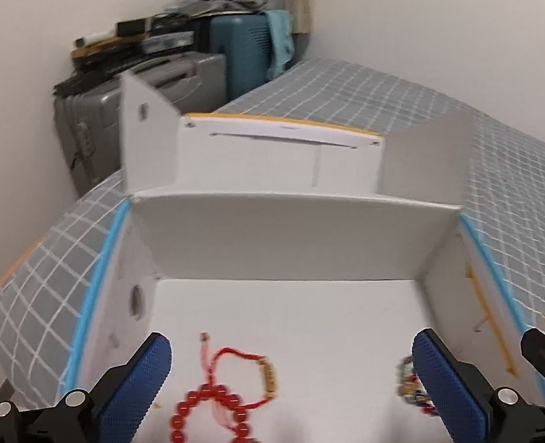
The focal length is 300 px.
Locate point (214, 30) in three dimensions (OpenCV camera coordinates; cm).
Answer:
(-18.1, -57.6, 76.3)

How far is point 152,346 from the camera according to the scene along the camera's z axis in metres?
0.09

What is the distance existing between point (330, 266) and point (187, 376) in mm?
186

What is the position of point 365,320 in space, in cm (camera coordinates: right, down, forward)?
(9.9, 10.5, 30.0)

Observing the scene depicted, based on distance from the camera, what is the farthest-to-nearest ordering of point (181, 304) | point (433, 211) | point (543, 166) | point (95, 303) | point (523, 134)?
point (523, 134), point (543, 166), point (181, 304), point (433, 211), point (95, 303)

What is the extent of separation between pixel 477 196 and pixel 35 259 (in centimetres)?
81.6

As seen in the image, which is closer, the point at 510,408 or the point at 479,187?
the point at 510,408

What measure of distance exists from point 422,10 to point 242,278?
45.51 inches

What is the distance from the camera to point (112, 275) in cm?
20.1

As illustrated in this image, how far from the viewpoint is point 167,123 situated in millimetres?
371

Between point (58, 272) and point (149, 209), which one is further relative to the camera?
point (58, 272)

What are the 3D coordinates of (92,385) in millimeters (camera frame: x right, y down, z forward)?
(-119, 102, 148)

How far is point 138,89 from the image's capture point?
26.3 centimetres

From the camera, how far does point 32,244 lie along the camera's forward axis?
2.129 ft

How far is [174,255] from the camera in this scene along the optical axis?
0.29 metres

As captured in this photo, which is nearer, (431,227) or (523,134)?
(431,227)

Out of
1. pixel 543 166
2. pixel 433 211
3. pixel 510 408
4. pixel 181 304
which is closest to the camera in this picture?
pixel 510 408

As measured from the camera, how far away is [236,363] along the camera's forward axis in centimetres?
25.7

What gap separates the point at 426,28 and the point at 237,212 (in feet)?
3.67

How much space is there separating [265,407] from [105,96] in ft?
1.96

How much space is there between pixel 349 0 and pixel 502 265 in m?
1.09

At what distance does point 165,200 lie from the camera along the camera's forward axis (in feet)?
0.81

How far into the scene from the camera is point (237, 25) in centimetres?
74.7
